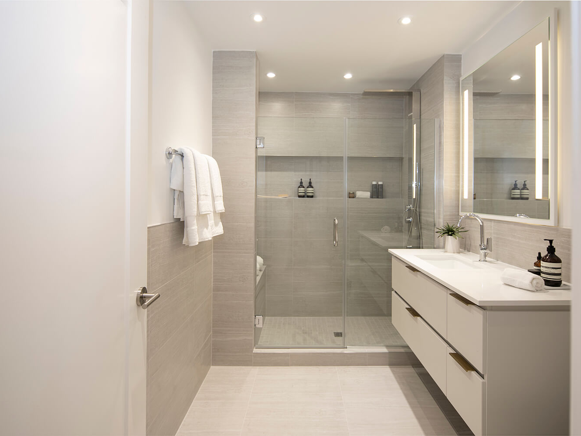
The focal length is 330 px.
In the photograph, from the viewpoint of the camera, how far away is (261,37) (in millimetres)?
2326

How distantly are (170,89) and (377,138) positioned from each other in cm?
160

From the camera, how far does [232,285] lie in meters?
2.54

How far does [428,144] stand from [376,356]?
1747mm

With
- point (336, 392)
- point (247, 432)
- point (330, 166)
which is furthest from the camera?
point (330, 166)

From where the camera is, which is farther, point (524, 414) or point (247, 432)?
point (247, 432)

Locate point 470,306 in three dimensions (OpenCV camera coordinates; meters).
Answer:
(0.76, 0.37, 1.34)

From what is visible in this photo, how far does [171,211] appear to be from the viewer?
1.70 metres

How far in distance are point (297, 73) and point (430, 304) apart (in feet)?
7.42

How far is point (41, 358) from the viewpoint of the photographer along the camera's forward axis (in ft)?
2.20

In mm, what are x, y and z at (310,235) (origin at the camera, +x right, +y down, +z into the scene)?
(168, 144, 2653)

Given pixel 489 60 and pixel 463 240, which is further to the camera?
pixel 463 240

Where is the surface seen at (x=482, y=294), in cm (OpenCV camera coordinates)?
(78, 31, 129)

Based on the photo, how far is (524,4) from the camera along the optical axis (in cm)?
178

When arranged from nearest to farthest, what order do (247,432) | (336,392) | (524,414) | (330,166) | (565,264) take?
(524,414) < (565,264) < (247,432) < (336,392) < (330,166)

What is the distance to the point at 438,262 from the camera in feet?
7.32

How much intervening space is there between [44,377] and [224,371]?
6.47 feet

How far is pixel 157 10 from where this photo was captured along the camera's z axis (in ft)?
4.98

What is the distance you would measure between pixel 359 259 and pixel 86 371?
2133 millimetres

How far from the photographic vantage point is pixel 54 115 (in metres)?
0.69

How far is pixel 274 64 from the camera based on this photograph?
277cm

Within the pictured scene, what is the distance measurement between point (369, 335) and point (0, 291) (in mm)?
2492

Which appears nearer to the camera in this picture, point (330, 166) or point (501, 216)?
point (501, 216)
